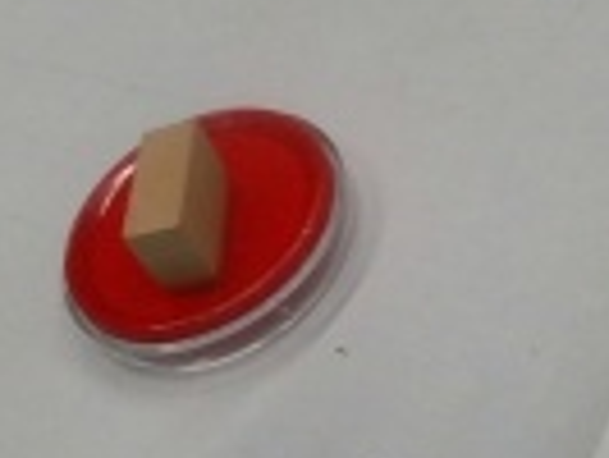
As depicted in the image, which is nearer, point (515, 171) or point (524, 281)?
point (524, 281)

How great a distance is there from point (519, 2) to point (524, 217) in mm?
80

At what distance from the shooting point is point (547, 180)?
0.240 meters

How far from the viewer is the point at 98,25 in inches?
14.35

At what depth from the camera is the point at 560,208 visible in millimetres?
234

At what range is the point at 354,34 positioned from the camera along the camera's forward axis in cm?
30.4

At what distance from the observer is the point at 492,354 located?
0.215 m

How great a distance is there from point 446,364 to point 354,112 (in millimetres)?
90

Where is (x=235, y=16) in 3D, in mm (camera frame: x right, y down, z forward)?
(-24, -71, 335)

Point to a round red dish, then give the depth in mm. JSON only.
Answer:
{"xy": [267, 231], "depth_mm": 243}

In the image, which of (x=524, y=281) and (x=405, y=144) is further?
(x=405, y=144)

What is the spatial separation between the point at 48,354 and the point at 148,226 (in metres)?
0.062

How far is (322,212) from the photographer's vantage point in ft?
0.791

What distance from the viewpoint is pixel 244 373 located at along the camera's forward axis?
0.774ft

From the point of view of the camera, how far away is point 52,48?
0.369 meters

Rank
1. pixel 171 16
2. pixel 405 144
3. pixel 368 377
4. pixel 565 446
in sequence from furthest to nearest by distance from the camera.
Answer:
pixel 171 16 > pixel 405 144 > pixel 368 377 > pixel 565 446

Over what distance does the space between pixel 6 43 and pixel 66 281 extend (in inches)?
6.41

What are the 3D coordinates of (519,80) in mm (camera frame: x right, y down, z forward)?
(56, -39, 266)

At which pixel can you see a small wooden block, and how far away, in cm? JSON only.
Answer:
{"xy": [176, 199], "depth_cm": 22.7}
